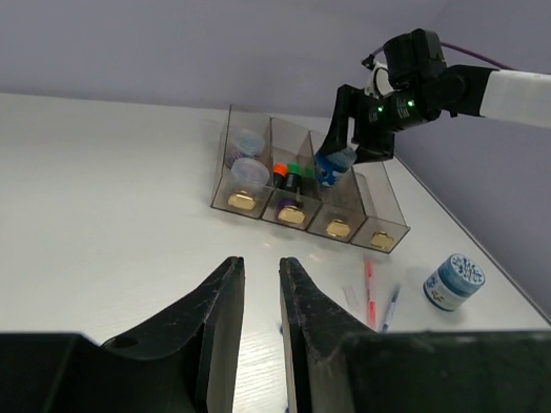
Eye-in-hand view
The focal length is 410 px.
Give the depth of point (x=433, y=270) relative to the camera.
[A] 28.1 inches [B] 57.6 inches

[A] 28.1 inches

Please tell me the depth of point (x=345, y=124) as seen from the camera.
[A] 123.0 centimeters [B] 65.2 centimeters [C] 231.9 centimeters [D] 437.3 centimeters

[B] 65.2 centimeters

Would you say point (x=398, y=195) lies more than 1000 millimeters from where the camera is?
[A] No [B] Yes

[A] No

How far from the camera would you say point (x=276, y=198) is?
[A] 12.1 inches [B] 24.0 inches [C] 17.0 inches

[B] 24.0 inches

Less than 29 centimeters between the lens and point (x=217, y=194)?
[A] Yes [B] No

[B] No

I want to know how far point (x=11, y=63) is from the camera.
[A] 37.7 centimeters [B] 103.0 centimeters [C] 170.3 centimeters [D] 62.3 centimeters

[D] 62.3 centimeters

